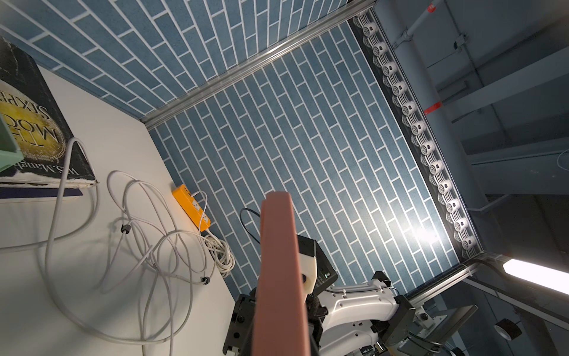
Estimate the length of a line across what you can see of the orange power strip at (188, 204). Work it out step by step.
Physical size ≈ 15.1 cm
Opposite edges: (177, 188), (206, 228)
Size in pixels = √((206 − 177)² + (228 − 188)²) = 49 px
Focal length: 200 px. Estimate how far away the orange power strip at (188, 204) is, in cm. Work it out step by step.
Depth = focal length × physical size / size in pixels = 200 × 15.1 / 49 = 61.6 cm
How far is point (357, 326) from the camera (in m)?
0.428
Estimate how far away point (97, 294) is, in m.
0.261
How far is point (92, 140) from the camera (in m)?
0.384
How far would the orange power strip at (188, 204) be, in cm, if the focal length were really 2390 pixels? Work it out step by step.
Depth = focal length × physical size / size in pixels = 2390 × 15.1 / 49 = 736.5 cm
